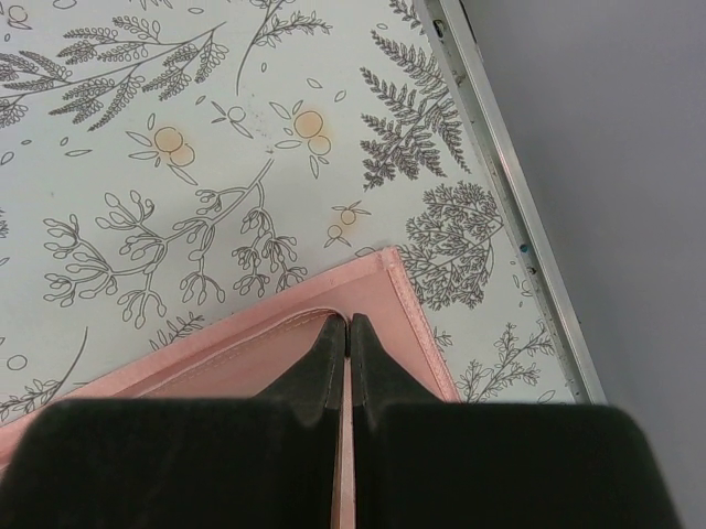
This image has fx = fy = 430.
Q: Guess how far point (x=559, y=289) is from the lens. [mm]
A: Close to 238 millimetres.
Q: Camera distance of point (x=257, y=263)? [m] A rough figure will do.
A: Maybe 0.18 metres.
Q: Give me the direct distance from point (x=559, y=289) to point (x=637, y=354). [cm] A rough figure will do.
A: About 5 centimetres apart.
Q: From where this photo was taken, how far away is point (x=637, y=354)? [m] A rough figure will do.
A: The depth is 0.23 metres.
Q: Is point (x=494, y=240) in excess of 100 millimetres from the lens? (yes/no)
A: Yes.
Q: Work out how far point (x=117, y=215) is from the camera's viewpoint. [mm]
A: Somewhere near 169 millimetres.
